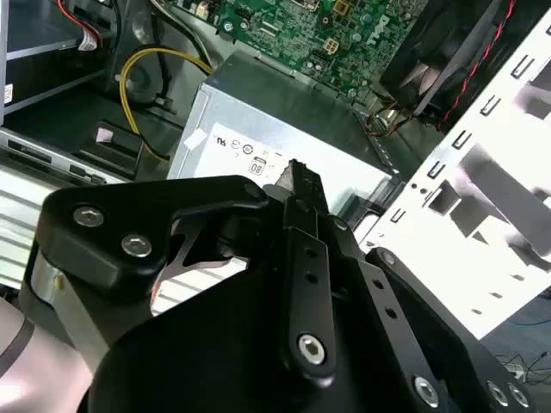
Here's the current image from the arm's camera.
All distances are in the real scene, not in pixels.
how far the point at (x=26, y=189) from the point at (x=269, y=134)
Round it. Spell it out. seventeen centimetres
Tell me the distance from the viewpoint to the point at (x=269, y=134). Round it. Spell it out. twenty-one centimetres
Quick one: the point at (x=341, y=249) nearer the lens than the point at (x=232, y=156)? yep
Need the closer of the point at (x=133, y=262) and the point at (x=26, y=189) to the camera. the point at (x=133, y=262)
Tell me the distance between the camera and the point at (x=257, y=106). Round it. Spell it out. twenty-one centimetres
